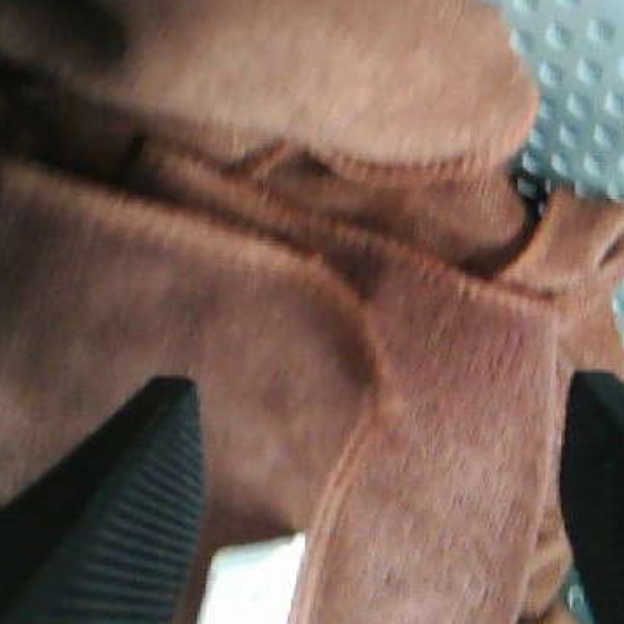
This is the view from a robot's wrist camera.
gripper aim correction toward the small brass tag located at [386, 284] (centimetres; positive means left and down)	no small brass tag in this image
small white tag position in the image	[253, 609]
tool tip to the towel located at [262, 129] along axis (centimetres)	3.9
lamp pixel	not in frame
